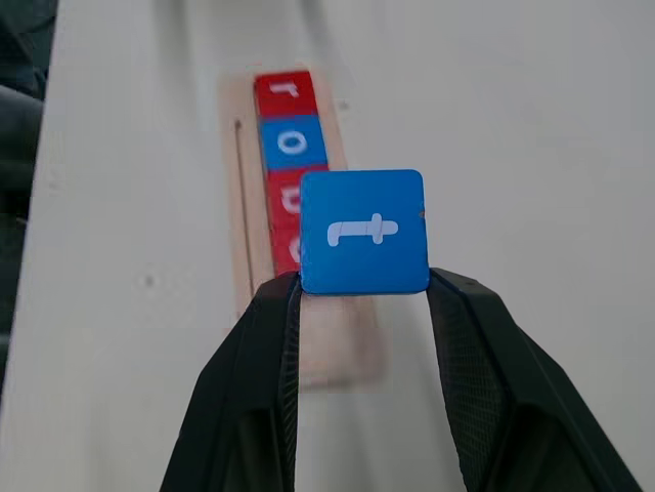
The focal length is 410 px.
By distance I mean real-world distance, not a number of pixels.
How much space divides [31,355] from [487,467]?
18.9 centimetres

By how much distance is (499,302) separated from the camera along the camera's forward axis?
75 millimetres

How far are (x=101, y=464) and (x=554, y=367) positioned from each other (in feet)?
0.57

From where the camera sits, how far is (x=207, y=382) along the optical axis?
0.06m

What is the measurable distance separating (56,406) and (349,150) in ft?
0.59

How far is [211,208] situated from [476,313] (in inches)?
6.16

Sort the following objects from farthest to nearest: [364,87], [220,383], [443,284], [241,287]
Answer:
1. [364,87]
2. [241,287]
3. [443,284]
4. [220,383]

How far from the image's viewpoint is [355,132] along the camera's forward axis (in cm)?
22.2

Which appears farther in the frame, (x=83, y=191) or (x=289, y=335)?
(x=83, y=191)

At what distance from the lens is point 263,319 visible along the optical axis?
75mm

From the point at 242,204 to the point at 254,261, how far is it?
31 millimetres

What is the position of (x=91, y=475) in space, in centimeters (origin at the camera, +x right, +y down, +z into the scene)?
(-9.3, 9.2, 15.9)

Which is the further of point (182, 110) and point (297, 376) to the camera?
point (182, 110)

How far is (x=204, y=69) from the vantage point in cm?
23.1

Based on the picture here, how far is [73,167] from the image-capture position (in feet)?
0.68

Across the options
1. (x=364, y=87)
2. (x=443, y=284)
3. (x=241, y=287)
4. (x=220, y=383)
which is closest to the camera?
(x=220, y=383)

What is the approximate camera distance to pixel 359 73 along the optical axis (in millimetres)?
236

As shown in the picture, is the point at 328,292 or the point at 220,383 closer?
the point at 220,383

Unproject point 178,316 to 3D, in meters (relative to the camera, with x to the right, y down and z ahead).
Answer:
(-0.066, 0.032, 0.182)

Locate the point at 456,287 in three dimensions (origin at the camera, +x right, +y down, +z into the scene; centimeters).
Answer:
(2.7, 0.9, 8.3)

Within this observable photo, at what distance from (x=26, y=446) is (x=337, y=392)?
12.9 centimetres

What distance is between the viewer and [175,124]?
0.22 metres

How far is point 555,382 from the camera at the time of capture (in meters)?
0.06
